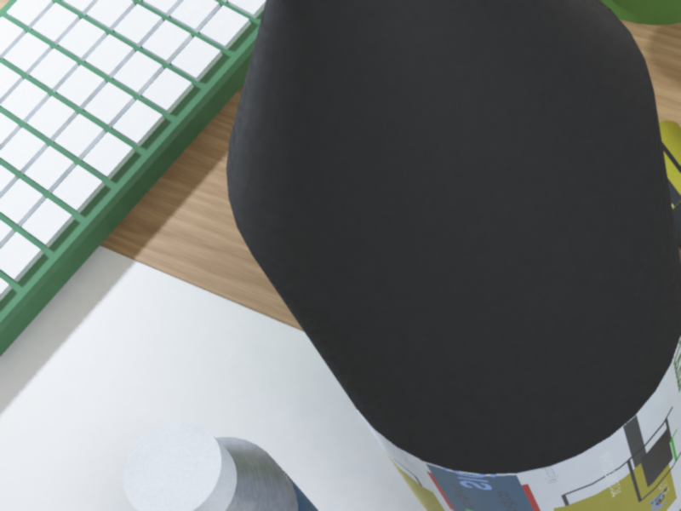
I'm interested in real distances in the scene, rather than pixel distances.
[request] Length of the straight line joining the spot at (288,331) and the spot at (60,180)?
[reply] Straight line: 4.9 inches.
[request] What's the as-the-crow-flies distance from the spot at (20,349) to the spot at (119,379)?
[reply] About 1.9 inches apart.
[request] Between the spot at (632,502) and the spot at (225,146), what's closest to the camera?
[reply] The spot at (632,502).
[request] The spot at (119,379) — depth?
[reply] Maybe 21.9 inches.
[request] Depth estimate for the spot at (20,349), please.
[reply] The spot at (20,349) sits about 22.7 inches away.
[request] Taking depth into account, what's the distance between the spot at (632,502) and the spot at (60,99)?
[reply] Just about 13.8 inches.
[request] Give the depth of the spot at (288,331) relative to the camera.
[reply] 21.4 inches.
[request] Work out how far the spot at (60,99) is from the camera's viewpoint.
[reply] Looks like 24.3 inches.
